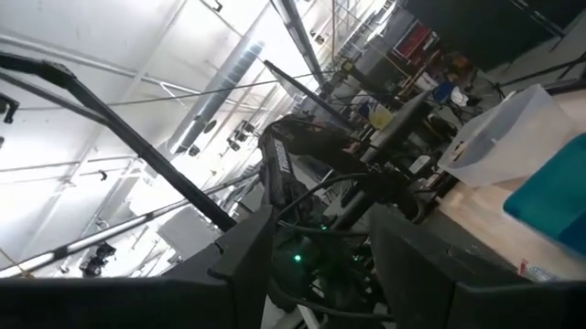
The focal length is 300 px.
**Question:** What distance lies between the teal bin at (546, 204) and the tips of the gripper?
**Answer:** It measures 38.6 cm.

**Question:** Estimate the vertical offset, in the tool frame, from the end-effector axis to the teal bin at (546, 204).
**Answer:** Move the gripper 11.3 cm down.

